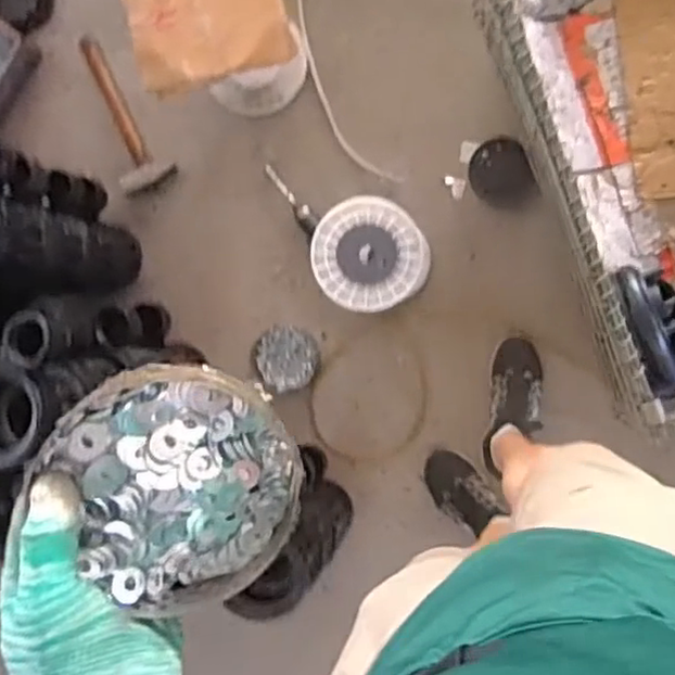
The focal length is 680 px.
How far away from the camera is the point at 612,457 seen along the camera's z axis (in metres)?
0.79

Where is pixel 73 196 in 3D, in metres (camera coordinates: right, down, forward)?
(-0.440, -0.259, 1.340)

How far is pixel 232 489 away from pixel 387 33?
114.4cm

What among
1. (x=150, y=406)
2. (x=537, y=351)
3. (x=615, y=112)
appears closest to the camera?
(x=150, y=406)

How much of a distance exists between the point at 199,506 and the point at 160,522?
2.1 centimetres

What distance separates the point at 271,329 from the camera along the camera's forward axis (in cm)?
142.9

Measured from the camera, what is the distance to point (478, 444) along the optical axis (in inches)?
52.77

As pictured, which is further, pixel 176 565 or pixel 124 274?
pixel 124 274

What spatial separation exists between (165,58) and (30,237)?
363mm

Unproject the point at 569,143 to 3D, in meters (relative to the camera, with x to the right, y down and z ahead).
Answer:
(0.397, -0.332, 1.076)

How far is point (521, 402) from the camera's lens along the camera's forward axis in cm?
125.8

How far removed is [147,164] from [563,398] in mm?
948

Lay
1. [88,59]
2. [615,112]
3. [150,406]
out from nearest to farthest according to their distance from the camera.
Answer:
[150,406], [615,112], [88,59]

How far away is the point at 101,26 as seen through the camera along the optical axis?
1.44 metres

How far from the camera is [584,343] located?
1.28 m

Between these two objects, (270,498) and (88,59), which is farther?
(88,59)

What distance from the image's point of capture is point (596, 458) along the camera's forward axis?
2.635ft

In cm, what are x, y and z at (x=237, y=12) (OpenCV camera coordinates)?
(-15.2, -55.4, 118.4)

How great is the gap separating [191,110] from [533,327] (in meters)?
0.80

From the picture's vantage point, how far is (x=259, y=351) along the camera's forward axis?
1431 mm

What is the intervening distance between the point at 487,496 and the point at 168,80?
932 mm

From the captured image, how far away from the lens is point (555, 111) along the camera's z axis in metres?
1.06

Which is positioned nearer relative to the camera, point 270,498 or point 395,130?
point 270,498
